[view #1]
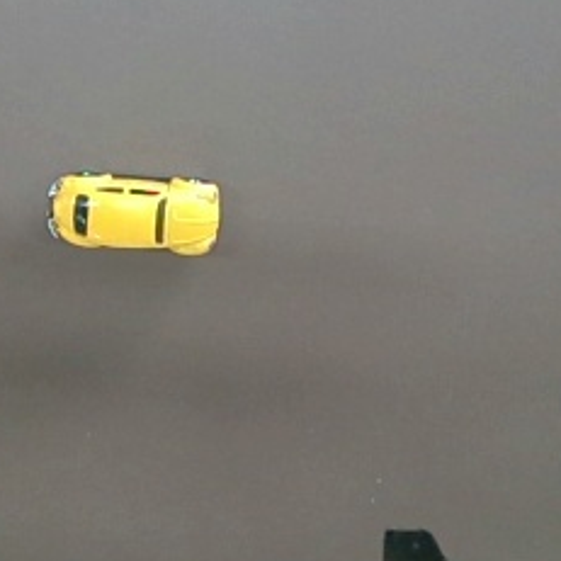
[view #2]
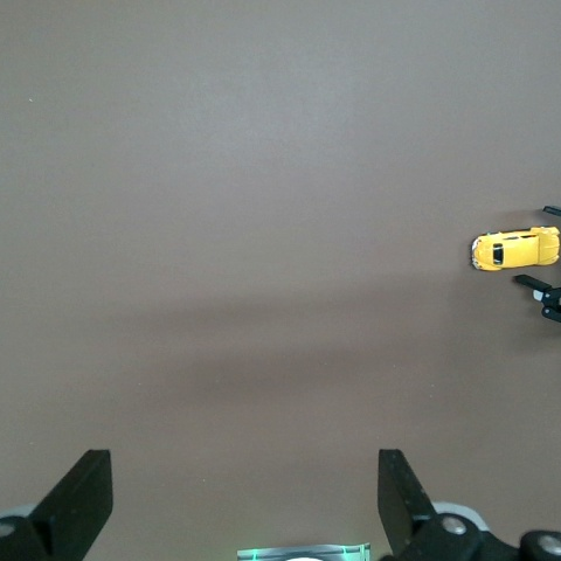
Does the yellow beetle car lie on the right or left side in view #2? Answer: Right.
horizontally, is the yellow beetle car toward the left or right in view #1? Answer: Left.
